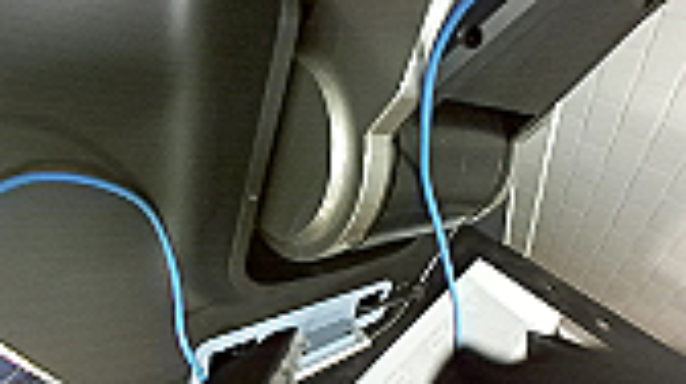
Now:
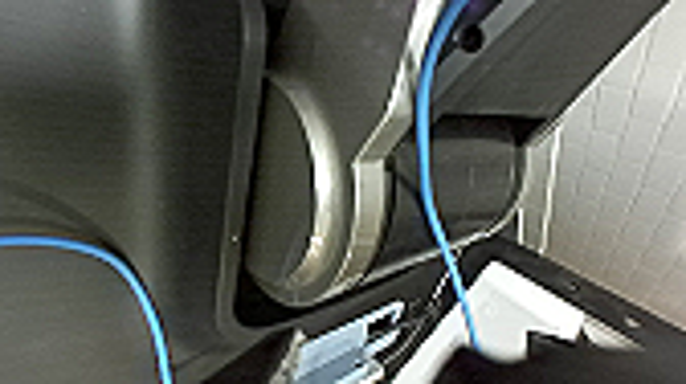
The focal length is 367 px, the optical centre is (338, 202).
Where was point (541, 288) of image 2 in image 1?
[522, 287]
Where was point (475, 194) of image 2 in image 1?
[466, 179]
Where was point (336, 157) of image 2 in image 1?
[351, 128]
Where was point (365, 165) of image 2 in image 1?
[376, 137]
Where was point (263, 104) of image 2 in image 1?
[289, 79]
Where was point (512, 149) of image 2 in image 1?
[502, 142]
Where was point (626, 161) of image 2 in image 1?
[613, 174]
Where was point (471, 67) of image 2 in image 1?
[471, 60]
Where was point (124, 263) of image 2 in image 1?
[151, 208]
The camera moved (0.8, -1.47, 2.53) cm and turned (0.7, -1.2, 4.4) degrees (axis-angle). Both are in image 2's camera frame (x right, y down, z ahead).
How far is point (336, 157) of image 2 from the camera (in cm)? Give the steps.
Match in image 1: (351, 128)
Lens distortion: small
Corrected for the turn = (351, 128) rotated by (-0.7, 1.2, -4.4) degrees = (353, 132)
Shift in y = 132 − 157 = -25 px
Pixels from centre = 132 − 202 = -70 px
Depth = (focal length × move down − pixels from centre × move ahead) ÷ shift = (367 × (-1.47) − (-70) × 2.53) ÷ (-25) = (-539.49 − (-177.1)) ÷ (-25) = -362.39 ÷ (-25) = 14.5 cm
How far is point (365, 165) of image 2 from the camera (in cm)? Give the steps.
Match in image 1: (376, 137)
Lens distortion: small
Corrected for the turn = (376, 137) rotated by (-0.7, 1.2, -4.4) degrees = (379, 138)
Shift in y = 138 − 165 = -27 px
Pixels from centre = 138 − 202 = -64 px
Depth = (focal length × move down − pixels from centre × move ahead) ÷ shift = (367 × (-1.47) − (-64) × 2.53) ÷ (-27) = (-539.49 − (-161.92)) ÷ (-27) = -377.57 ÷ (-27) = 14.0 cm
